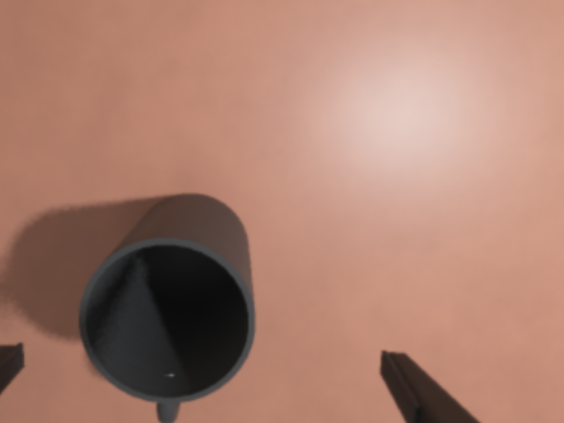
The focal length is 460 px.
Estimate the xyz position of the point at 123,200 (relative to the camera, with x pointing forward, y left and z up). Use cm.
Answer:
(29.8, 10.5, 0.7)

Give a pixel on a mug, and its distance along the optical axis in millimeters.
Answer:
(173,305), 303 millimeters

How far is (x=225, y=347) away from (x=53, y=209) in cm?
15.2

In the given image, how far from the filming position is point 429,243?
325 mm

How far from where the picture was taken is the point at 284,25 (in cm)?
28.5

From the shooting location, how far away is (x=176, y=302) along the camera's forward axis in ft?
1.015

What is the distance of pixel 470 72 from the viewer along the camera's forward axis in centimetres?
30.3

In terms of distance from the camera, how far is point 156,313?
0.283 metres

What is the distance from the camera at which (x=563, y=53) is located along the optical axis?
1.005 ft

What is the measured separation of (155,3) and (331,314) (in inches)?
9.24

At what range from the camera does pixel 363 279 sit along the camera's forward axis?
1.070 feet

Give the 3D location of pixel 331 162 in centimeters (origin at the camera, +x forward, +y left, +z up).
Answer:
(30.6, -3.1, 3.2)

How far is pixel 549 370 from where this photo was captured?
35.5cm
